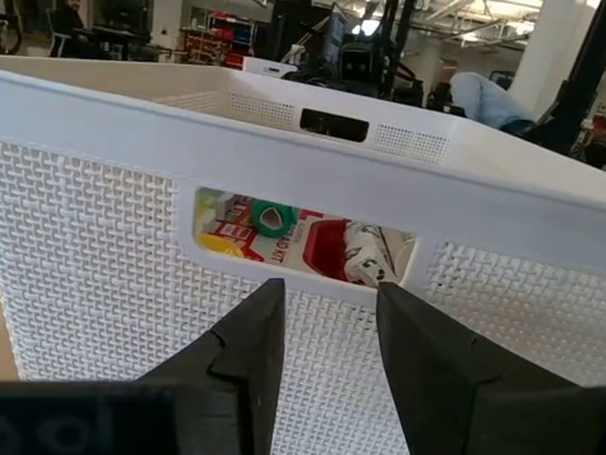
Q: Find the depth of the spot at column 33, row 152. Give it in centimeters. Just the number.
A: 13.3
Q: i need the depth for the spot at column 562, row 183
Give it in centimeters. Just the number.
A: 23.2
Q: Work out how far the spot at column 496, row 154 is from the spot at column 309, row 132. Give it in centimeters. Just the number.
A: 21.6
